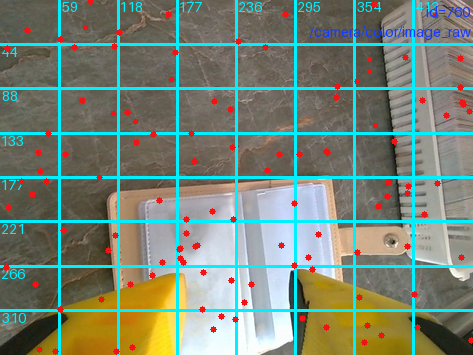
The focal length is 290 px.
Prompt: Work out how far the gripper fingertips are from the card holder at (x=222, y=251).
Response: 66mm

